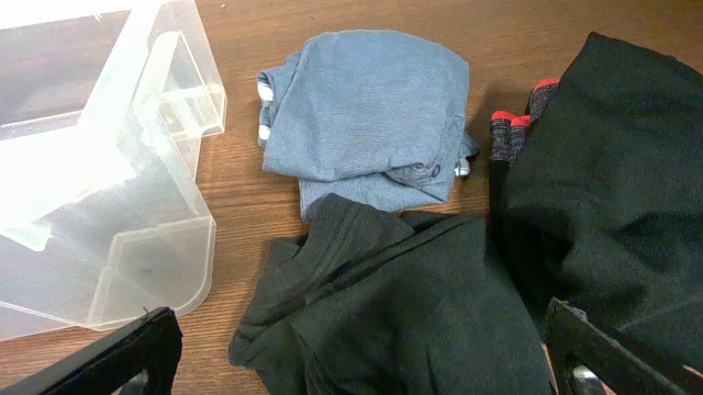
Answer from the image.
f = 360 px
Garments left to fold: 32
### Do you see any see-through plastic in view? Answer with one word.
Yes

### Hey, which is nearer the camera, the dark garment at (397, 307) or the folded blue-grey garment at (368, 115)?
the dark garment

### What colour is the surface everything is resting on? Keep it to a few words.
Brown

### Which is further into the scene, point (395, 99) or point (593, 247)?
point (395, 99)

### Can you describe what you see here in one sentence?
Clear plastic containers sit on a wooden surface beside a folded blue garment and some crumpled dark clothing, with parts of my gripper showing at the bottom.

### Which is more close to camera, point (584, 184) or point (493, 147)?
point (584, 184)

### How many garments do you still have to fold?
I still have 32 garments left to fold.

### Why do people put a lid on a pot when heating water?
A lid keeps the heat in, so the water boils sooner.

